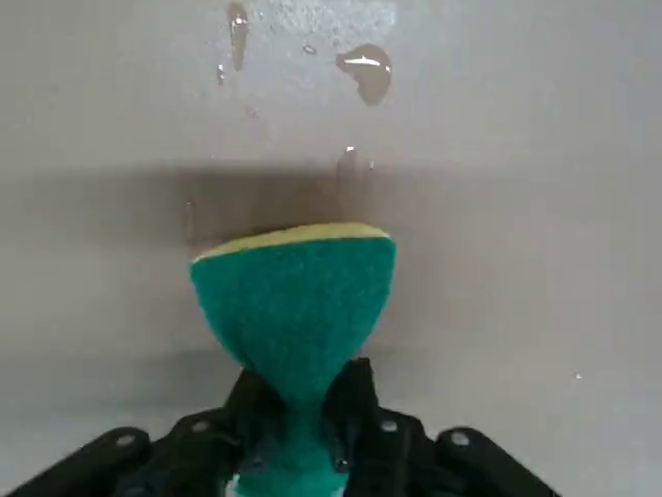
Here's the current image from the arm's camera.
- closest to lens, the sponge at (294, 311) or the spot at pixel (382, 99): The sponge at (294, 311).
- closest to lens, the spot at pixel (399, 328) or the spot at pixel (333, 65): The spot at pixel (333, 65).
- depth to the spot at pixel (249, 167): 15.0 cm.
